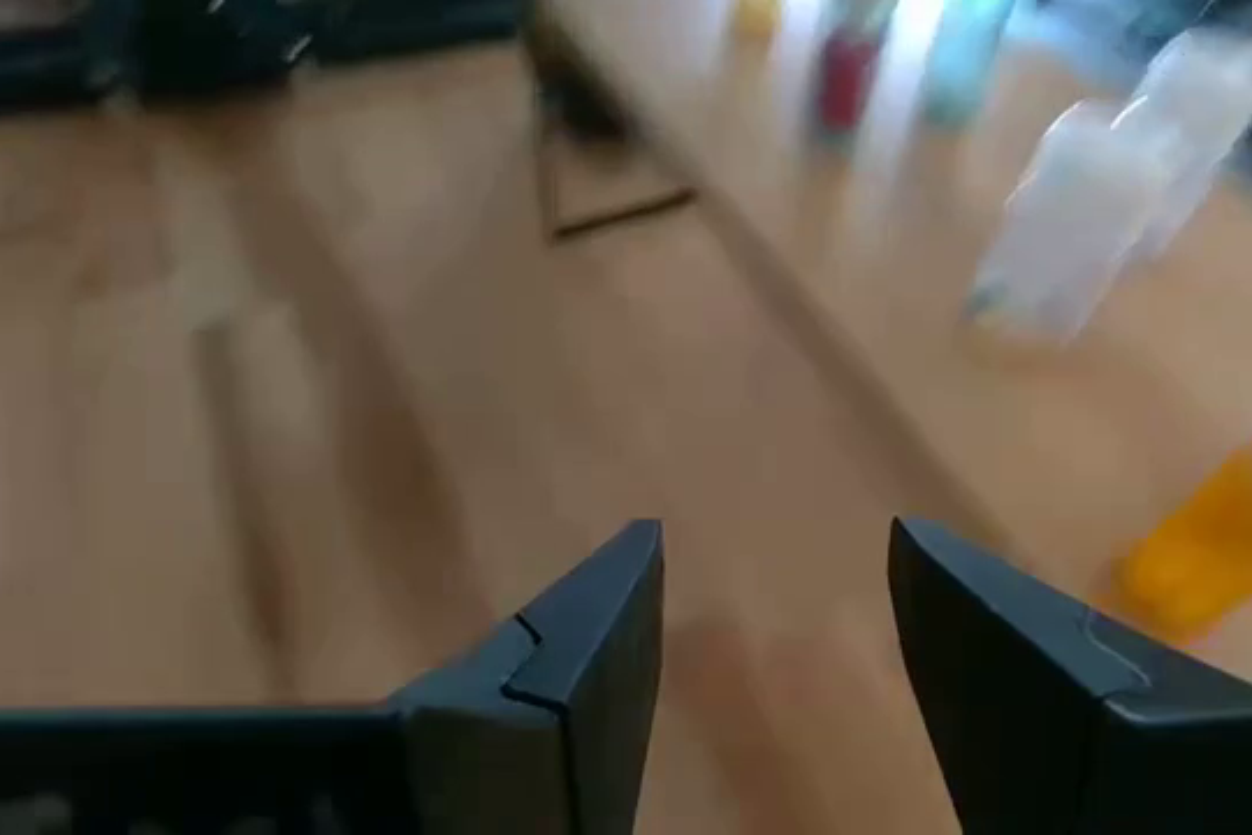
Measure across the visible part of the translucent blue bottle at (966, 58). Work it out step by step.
Actual span: about 2.2 cm
Edge pixels: (934, 48), (991, 67)
Span in pixels = sqrt((991 - 934)^2 + (67 - 48)^2) = 60 px
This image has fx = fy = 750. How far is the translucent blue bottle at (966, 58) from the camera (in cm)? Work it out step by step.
Depth = focal length * actual span / span in pixels = 750 * 2.2 / 60 = 27.5 cm
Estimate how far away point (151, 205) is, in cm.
42.0
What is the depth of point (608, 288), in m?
0.421
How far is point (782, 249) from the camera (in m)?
0.233
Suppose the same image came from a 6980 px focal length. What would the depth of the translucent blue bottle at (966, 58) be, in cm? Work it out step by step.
Depth = focal length * actual span / span in pixels = 6980 * 2.2 / 60 = 255.9 cm
